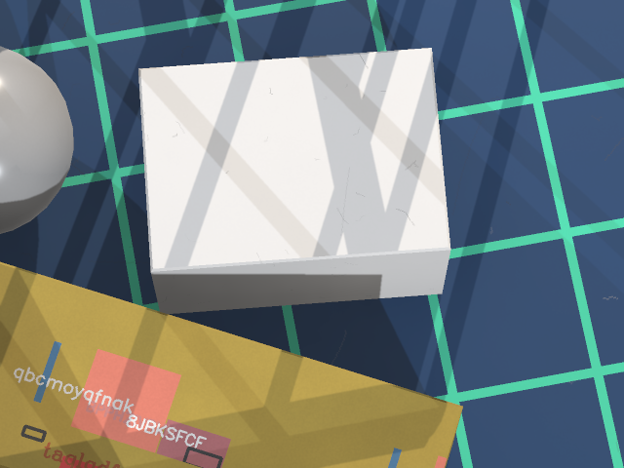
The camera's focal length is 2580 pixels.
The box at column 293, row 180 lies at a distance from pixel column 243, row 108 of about 0.03 meters.
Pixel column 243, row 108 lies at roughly 0.87 meters from the camera.
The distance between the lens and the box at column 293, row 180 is 0.86 meters.
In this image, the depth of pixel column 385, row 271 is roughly 0.87 meters.
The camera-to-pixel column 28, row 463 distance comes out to 0.82 meters.
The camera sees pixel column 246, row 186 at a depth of 0.86 meters.
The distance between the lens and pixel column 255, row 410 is 0.83 meters.
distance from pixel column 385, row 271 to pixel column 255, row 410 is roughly 0.08 meters
